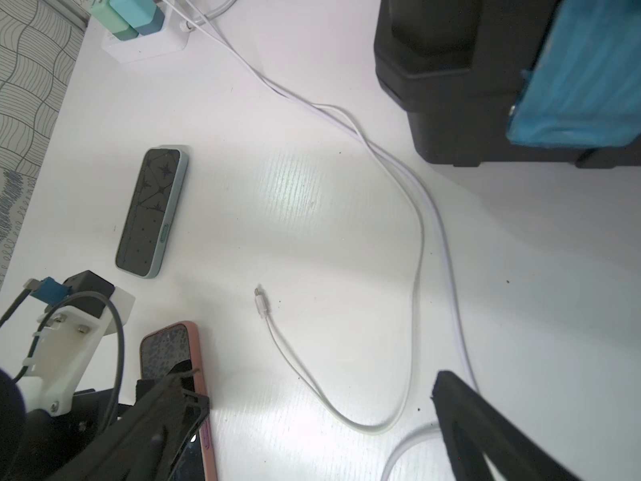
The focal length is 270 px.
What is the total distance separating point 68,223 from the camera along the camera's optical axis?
401 millimetres

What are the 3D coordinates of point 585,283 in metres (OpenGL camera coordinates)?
(0.163, -0.024, -0.175)

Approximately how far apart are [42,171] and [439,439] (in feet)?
2.295

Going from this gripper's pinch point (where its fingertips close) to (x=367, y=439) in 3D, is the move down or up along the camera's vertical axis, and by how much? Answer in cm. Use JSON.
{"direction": "down", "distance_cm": 8.5}

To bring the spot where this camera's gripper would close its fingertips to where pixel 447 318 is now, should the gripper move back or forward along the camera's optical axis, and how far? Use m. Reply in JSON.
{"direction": "forward", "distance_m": 0.101}

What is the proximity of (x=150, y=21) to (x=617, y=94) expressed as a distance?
0.474 meters

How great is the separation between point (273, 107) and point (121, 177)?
0.255 metres

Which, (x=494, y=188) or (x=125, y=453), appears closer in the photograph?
(x=125, y=453)

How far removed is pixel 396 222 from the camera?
223mm

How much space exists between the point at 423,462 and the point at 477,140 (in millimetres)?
195

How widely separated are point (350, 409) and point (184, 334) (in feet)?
0.543

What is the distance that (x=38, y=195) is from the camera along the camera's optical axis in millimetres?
455

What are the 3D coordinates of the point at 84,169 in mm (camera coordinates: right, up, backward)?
(-383, 107, -414)

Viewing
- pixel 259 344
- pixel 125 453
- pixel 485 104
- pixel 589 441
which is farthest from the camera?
pixel 259 344

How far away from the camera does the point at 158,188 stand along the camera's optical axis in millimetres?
319

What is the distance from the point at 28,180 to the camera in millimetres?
523

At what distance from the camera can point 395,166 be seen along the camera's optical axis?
0.233 m

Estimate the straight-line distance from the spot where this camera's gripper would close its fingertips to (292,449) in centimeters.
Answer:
16.1

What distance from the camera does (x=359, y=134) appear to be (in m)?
0.245

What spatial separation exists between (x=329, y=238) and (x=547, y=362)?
6.48 inches

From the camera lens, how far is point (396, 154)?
23.5cm

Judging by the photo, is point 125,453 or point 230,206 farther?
point 230,206

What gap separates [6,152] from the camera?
0.490 m

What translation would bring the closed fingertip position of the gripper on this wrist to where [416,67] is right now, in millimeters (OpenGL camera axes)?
(44, 117, -19)

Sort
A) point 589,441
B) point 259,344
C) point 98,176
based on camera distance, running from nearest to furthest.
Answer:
1. point 589,441
2. point 259,344
3. point 98,176

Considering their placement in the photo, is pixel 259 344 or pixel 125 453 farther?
pixel 259 344

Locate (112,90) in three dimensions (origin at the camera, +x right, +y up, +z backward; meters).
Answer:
(-0.351, 0.235, -0.431)
